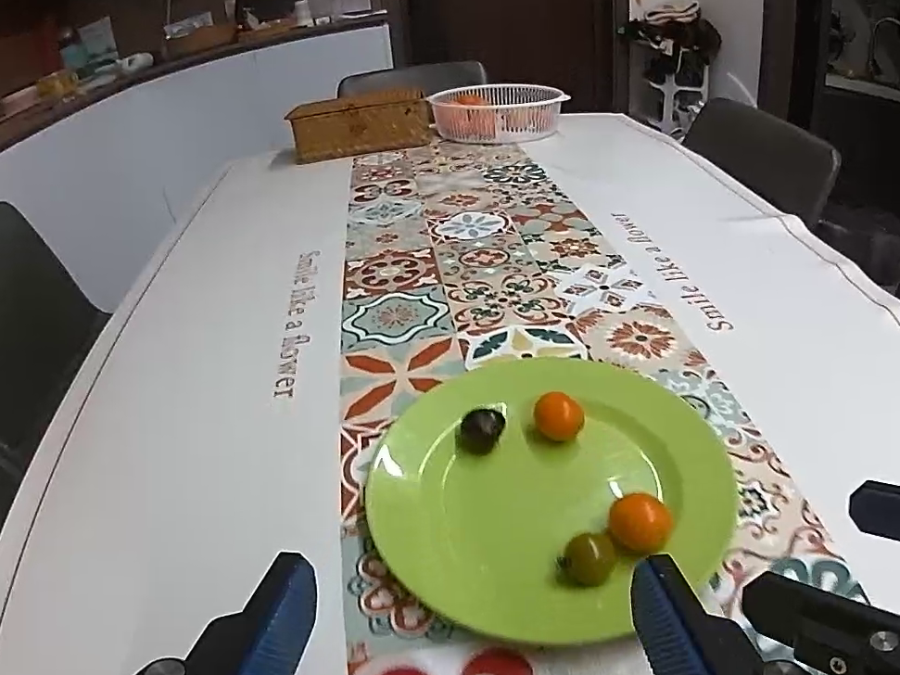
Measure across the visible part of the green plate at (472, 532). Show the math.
Actual size ≈ 21.5 cm
Edge pixels: (365, 501), (737, 501)
Size in pixels = 737 - 365 = 372 px
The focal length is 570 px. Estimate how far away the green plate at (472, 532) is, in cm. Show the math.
Distance from the camera = focal length × actual size / size in pixels = 570 × 21.5 / 372 = 32.9 cm
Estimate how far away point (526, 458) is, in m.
0.360
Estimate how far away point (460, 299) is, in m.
0.523
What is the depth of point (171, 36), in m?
1.513
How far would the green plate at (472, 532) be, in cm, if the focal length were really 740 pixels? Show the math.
Distance from the camera = focal length × actual size / size in pixels = 740 × 21.5 / 372 = 42.8 cm
